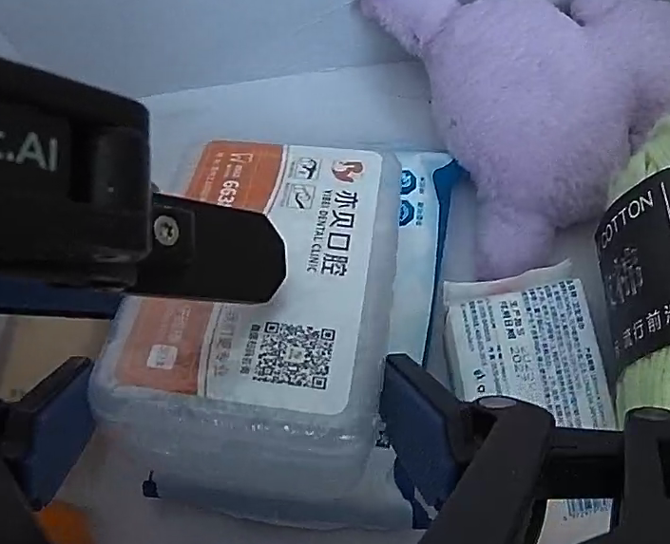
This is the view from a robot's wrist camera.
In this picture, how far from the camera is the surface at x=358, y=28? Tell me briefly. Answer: 24.1 centimetres or so.
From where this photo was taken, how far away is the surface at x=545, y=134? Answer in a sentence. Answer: It's 19.8 centimetres away.
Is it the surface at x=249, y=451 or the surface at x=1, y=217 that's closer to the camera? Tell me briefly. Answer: The surface at x=1, y=217, I think.
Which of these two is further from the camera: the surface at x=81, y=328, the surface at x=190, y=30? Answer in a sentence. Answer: The surface at x=190, y=30 sits farther back.
